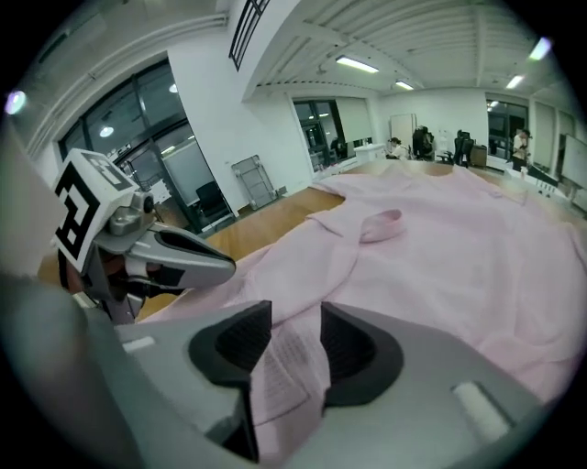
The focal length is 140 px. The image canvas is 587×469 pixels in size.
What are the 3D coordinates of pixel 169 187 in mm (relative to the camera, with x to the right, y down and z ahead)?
(-2775, -1055, 2343)

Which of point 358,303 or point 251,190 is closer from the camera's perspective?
point 358,303

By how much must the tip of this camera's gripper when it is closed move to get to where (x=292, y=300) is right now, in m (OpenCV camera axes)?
(0.004, 0.013, 0.025)

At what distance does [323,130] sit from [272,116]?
173.7cm

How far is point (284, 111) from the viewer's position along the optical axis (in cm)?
268.5

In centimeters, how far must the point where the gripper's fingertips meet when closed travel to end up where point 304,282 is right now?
4.2

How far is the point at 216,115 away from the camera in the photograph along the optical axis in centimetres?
210.2

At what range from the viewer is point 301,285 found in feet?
0.468

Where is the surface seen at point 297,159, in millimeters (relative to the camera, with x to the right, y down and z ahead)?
(74, -1942, 3312)

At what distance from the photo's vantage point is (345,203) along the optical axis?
26.0cm

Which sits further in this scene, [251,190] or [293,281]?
[251,190]

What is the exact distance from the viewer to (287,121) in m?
2.821

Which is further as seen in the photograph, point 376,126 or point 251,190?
point 376,126

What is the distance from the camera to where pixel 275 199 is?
127.18 inches

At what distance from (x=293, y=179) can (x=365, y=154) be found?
2.151 meters

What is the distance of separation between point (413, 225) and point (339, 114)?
17.506 ft

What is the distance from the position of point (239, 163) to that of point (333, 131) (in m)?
3.264

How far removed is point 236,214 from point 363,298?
3369 millimetres

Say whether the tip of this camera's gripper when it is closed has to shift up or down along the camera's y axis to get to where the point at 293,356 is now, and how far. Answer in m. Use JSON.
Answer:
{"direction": "down", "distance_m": 0.042}

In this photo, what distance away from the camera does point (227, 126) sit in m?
2.295

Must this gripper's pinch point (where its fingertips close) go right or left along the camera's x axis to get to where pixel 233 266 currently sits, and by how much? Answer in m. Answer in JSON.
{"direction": "left", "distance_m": 0.062}

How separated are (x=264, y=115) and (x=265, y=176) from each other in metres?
1.448

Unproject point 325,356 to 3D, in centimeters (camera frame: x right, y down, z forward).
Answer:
(2.3, 9.1, 8.2)

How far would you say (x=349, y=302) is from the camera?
11.2 cm

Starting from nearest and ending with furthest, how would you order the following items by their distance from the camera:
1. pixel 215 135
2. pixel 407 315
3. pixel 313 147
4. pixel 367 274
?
pixel 407 315 < pixel 367 274 < pixel 215 135 < pixel 313 147

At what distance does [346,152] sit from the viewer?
4.230 metres

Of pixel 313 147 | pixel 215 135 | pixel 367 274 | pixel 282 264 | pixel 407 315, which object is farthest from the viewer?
pixel 313 147
